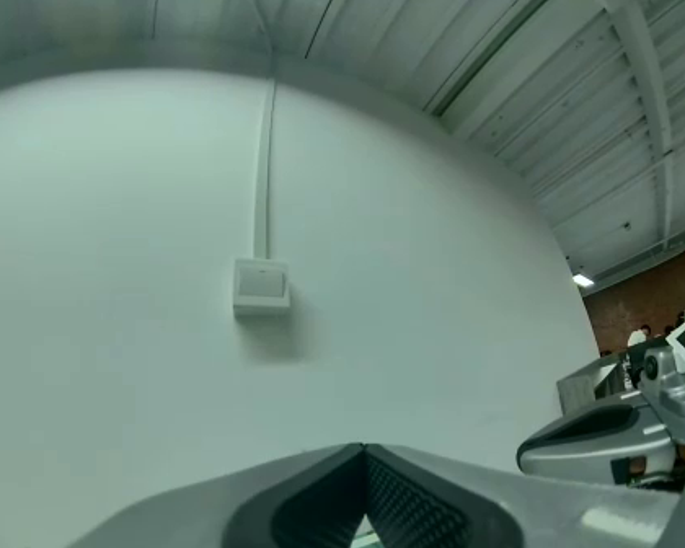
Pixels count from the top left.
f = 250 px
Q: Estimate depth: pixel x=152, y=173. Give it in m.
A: Approximately 0.432 metres.
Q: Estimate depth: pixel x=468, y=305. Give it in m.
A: Approximately 0.624 metres.
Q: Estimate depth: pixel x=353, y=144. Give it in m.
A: Approximately 0.757 metres.
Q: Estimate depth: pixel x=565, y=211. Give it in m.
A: Approximately 2.120 metres.
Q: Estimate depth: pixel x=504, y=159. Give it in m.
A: Approximately 1.636 metres.
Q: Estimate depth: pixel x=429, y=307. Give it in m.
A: Approximately 0.554 metres.
